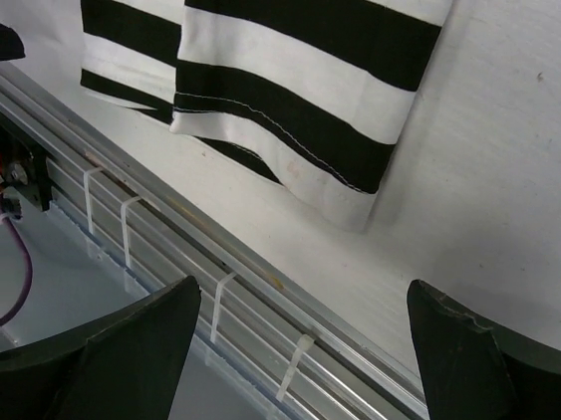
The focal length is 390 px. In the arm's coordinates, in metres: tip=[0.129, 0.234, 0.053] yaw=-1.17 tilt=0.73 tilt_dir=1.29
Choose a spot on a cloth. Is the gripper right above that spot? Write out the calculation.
Cloth: pixel (300, 89)
Where the gripper would land: (353, 251)
Gap right in the picture ≈ -0.023 m
Gap up in the picture ≈ 0.068 m
Picture right, in the arm's axes = (cos(yaw), sin(yaw)) = (cos(-1.17), sin(-1.17)) = (0.390, -0.921)
Picture up, in the arm's axes = (-sin(yaw), cos(yaw)) = (0.921, 0.390)
Move = gap right · picture right + gap up · picture up = -0.023 · (0.390, -0.921) + 0.068 · (0.921, 0.390) = (0.054, 0.048) m
Target = tip + move = (0.129, 0.234) + (0.054, 0.048) = (0.183, 0.282) m
Length of the move = √(0.054² + 0.048²) = 0.072 m
Lined up (within 0.02 m)? 0.072 ≥ 0.02, so no
